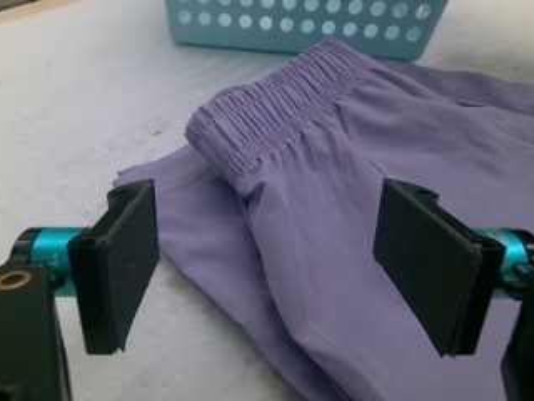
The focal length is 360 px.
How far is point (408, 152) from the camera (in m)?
0.188
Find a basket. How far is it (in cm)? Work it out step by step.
Location: (386, 27)
Endpoints: (171, 30), (433, 30)
Apparent size = 433 − 171 = 262 px
Actual size ≈ 19.4 cm
Depth = focal length × actual size / apparent size = 360 × 19.4 / 262 = 26.7 cm
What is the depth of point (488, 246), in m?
0.070
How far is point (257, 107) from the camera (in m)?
0.183
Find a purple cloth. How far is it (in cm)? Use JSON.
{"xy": [374, 127], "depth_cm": 19.2}
